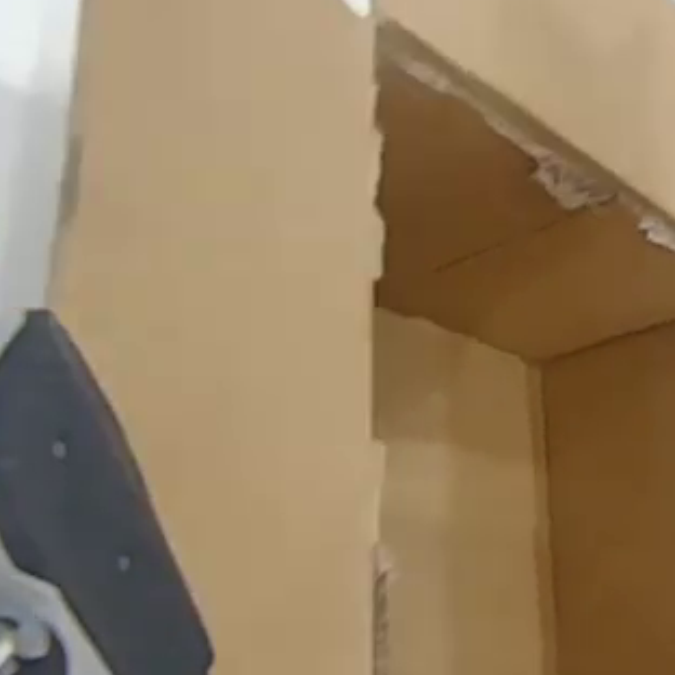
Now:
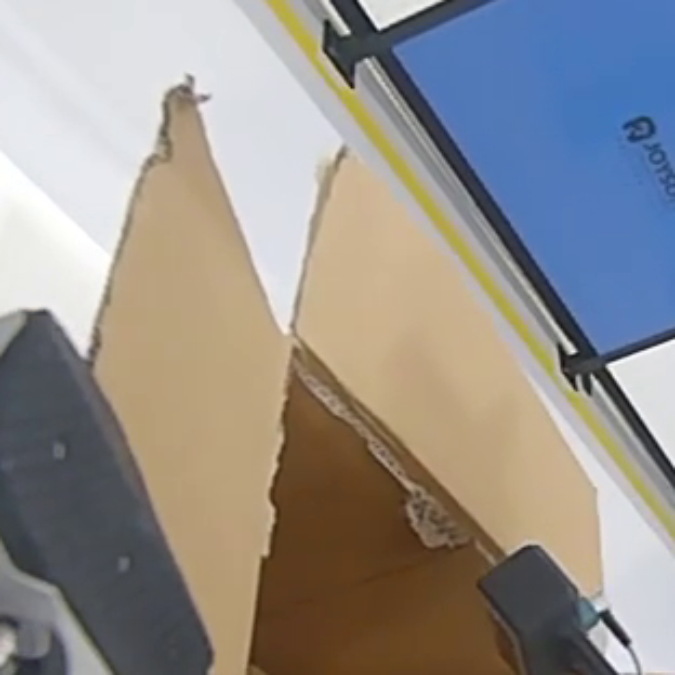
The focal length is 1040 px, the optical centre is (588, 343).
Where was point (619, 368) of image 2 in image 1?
out of view
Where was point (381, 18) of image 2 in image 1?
out of view
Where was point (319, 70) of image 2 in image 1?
out of view
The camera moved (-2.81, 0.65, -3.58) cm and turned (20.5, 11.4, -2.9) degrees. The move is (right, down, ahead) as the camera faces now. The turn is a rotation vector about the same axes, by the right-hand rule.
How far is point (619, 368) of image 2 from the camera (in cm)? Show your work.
Same point in image 1: out of view, so can't triangulate
Depth by eye ≈ 367.3 cm
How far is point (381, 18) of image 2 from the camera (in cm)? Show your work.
Same point in image 1: out of view, so can't triangulate
Depth by eye ≈ 260.1 cm
